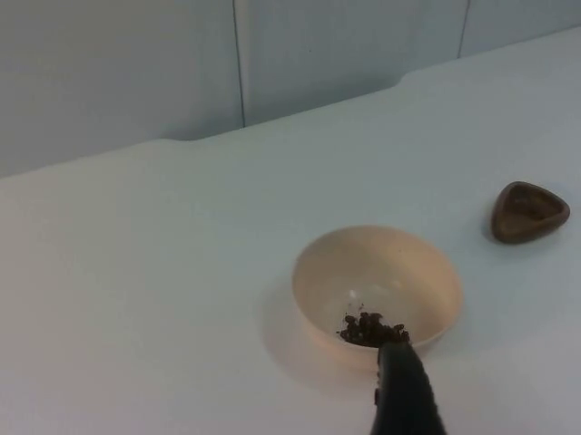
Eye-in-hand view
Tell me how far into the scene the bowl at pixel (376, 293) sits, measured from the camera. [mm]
552 mm

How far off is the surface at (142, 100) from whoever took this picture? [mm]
726 mm

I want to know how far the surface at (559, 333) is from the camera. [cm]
52.1 cm

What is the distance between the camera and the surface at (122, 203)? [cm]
67.0 cm

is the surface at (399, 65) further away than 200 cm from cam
Nope

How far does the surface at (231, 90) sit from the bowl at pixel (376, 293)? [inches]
15.1 in

